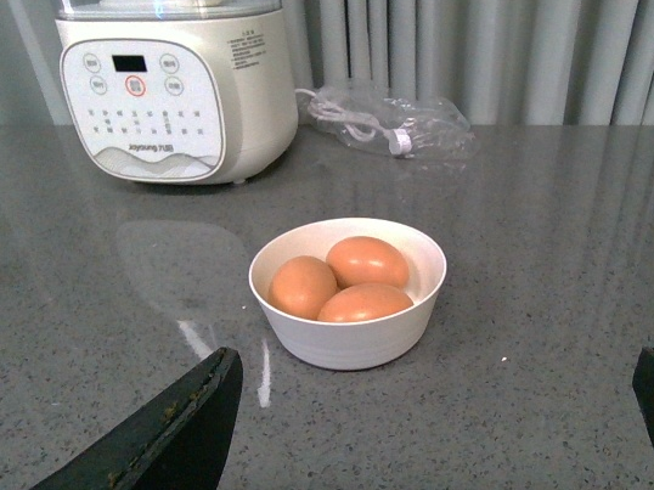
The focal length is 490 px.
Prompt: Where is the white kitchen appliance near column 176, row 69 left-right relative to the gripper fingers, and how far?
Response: About 196 millimeters left.

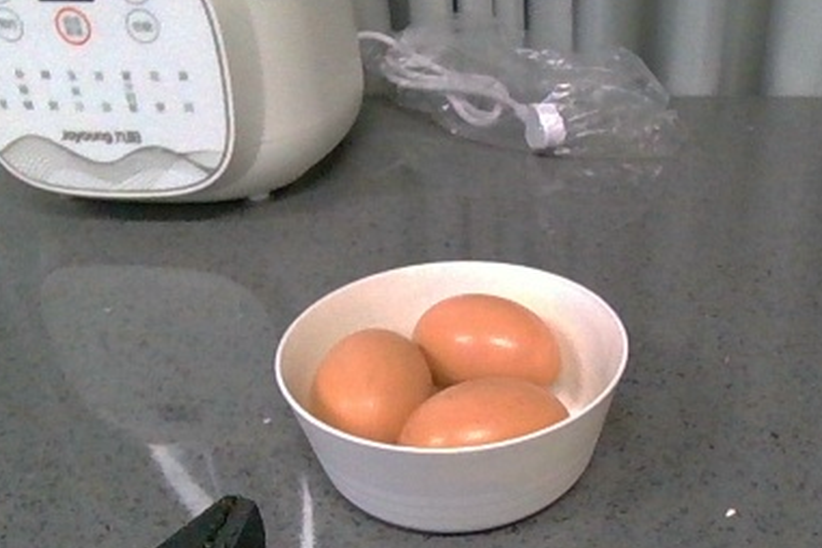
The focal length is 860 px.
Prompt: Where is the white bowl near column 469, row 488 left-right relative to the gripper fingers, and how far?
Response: About 25 millimeters left.

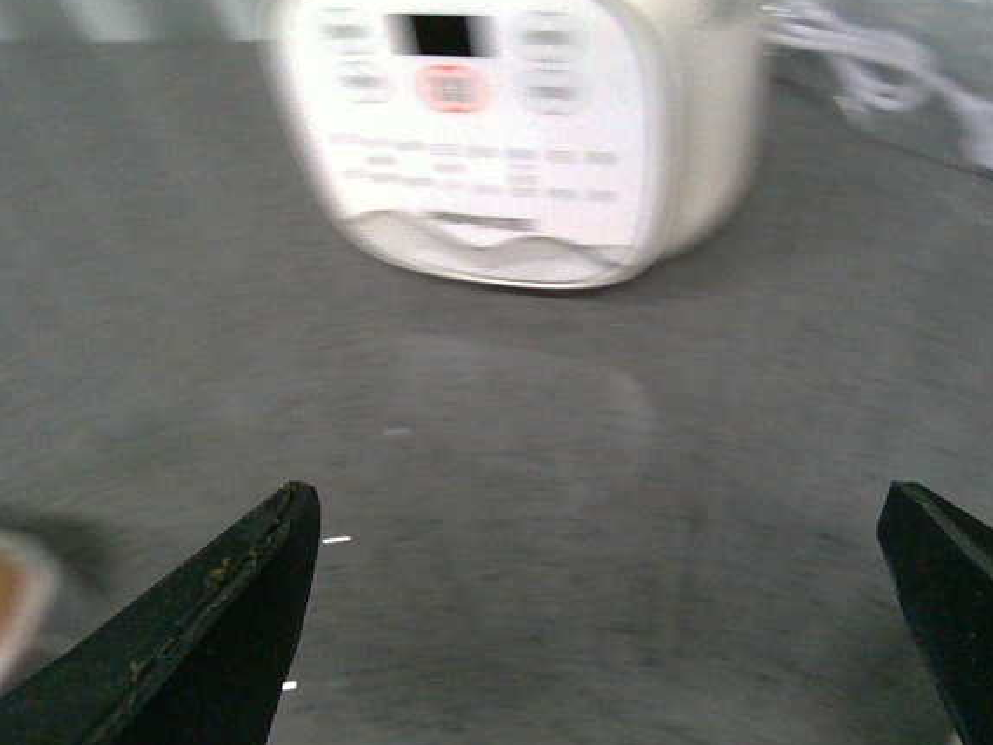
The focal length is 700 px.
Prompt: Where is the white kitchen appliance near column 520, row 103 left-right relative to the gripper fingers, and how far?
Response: About 11 millimeters left.

